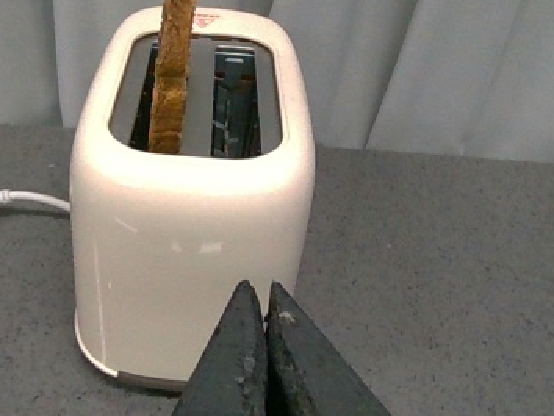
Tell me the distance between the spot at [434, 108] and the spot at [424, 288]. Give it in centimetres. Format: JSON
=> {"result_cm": 20.1}
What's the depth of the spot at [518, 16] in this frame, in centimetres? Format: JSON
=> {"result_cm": 57.2}
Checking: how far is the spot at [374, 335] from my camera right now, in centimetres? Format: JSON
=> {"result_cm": 45.0}
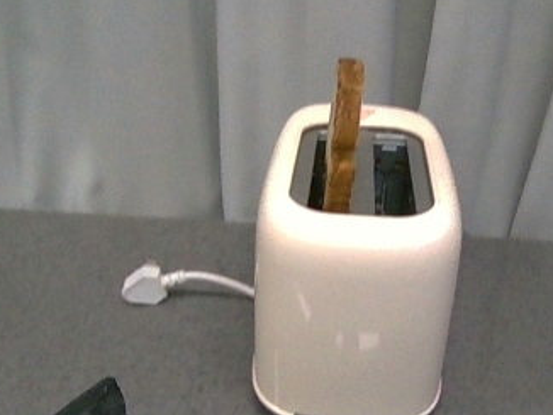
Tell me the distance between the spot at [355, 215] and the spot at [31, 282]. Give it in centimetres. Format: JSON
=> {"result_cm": 36.3}
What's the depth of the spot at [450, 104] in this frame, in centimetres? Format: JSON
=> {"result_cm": 64.6}
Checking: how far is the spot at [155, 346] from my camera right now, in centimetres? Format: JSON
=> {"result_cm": 55.1}
